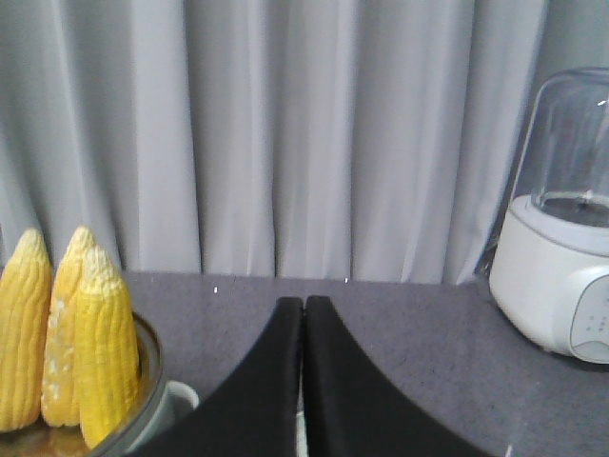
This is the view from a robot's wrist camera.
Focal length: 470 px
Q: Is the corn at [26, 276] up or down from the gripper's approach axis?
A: Shift down.
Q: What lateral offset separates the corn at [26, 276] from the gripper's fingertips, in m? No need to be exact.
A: For the corn at [26, 276]: 0.25 m left.
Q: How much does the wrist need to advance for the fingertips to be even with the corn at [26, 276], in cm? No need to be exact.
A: Around 29 cm to go.
